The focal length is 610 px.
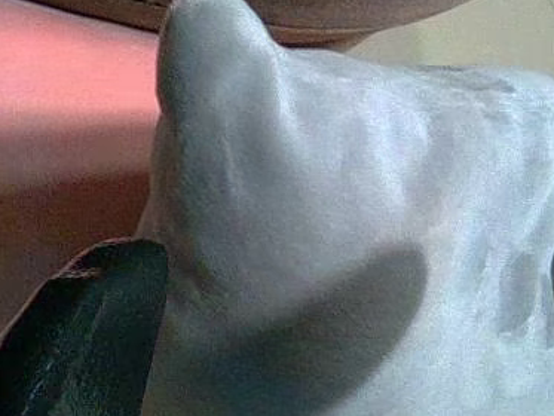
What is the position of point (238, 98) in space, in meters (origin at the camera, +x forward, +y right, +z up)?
(0.107, -0.007, 0.019)

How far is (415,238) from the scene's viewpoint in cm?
12.9

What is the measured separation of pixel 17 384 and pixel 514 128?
133 mm

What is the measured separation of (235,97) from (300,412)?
0.073 m

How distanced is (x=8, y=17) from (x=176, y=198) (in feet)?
0.517

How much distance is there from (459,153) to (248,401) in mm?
74

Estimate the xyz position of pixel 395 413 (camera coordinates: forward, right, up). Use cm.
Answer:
(14.8, 2.9, -5.0)

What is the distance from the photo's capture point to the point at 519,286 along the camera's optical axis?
15.8 centimetres

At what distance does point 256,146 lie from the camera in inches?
4.32

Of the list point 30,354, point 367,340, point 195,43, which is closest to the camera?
point 30,354

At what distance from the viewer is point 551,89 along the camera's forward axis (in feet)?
0.598

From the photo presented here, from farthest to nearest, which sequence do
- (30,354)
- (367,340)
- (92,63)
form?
(92,63) > (367,340) > (30,354)

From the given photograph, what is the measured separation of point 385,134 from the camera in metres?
0.128

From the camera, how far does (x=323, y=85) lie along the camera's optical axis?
0.122 metres

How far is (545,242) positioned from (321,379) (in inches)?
3.02

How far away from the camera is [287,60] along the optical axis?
4.65 inches

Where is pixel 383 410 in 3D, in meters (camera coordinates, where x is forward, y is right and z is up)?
(0.145, 0.026, -0.049)

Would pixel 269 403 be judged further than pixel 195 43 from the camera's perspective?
Yes

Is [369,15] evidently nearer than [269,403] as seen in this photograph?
No

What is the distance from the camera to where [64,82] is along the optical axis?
240 millimetres

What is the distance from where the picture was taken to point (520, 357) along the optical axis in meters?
0.171

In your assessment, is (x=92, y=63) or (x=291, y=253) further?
(x=92, y=63)

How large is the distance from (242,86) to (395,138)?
3.9 centimetres
